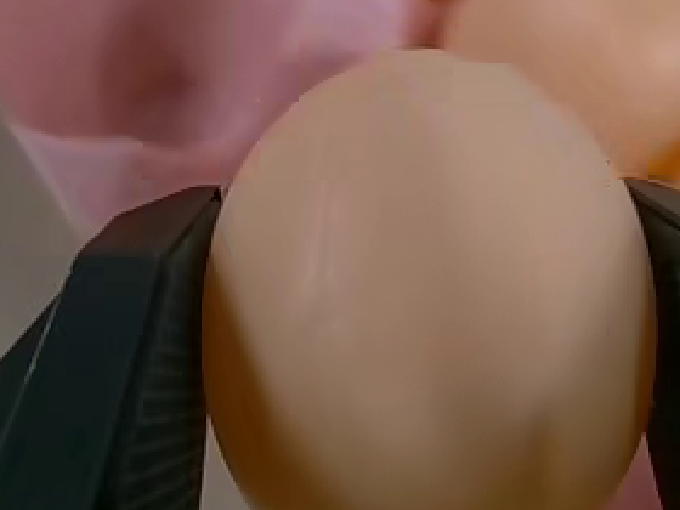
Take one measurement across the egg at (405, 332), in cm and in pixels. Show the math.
Actual size ~ 3.8 cm
Endpoints: (205, 332), (652, 332)
Apparent size = 652 - 205 = 447 px
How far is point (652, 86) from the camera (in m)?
0.125
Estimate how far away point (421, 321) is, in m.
0.074
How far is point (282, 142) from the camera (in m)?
0.087
